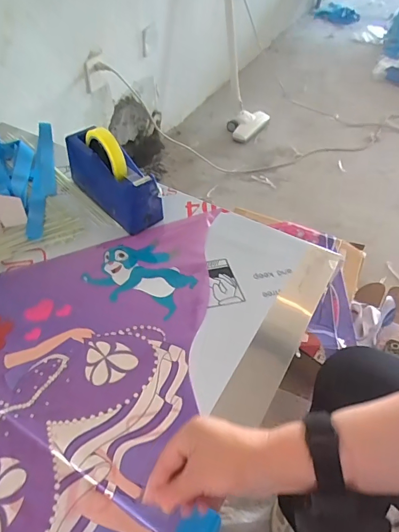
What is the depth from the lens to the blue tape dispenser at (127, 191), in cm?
71.3
